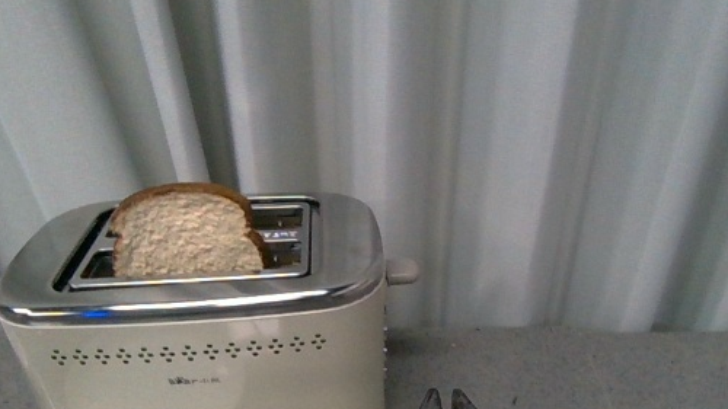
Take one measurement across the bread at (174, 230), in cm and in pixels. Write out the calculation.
Actual size ~ 9.1 cm
Edge pixels: (111, 232), (251, 228)
Size in pixels = sqrt((251 - 111)**2 + (232 - 228)**2) = 140 px
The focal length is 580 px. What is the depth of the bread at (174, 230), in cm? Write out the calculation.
Depth = focal length * actual size / size in pixels = 580 * 9.1 / 140 = 37.7 cm
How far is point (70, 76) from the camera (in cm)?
47.4
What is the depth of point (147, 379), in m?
0.370
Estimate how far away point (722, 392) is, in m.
0.538
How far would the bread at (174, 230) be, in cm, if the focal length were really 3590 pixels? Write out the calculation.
Depth = focal length * actual size / size in pixels = 3590 * 9.1 / 140 = 233.3 cm
